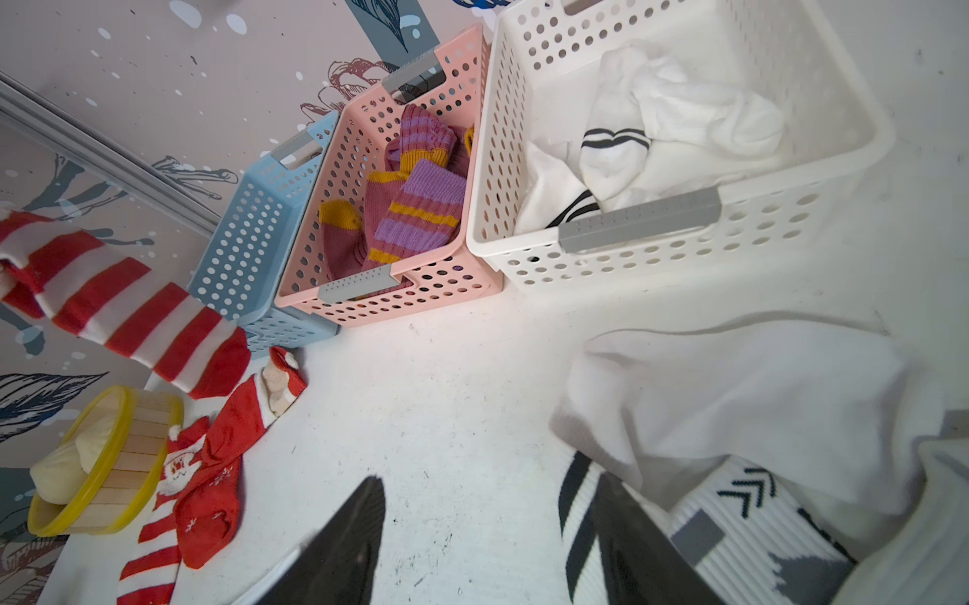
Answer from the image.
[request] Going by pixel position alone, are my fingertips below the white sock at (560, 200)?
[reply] yes
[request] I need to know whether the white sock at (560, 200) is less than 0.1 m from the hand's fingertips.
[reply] no
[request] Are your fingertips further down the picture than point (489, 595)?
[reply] no
